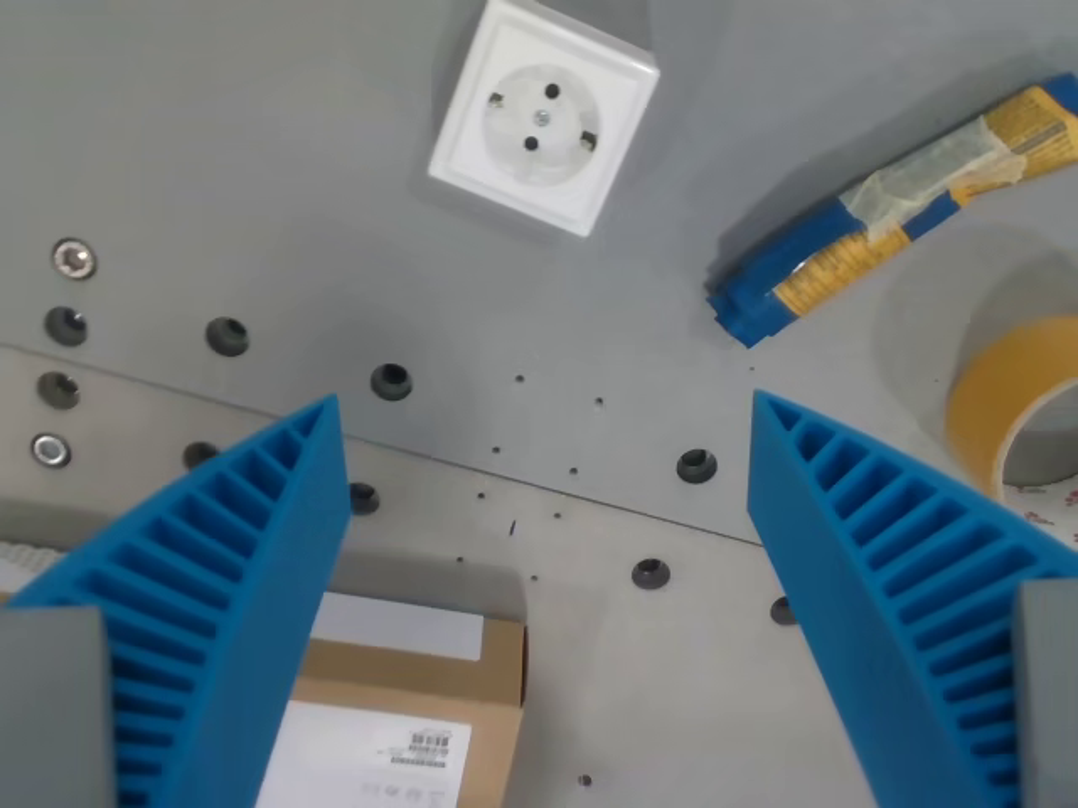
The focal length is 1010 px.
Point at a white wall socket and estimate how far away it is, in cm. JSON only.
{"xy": [551, 96], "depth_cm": 35.7}
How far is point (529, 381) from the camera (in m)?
0.44
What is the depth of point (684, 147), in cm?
39.6
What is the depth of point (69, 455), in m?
0.46
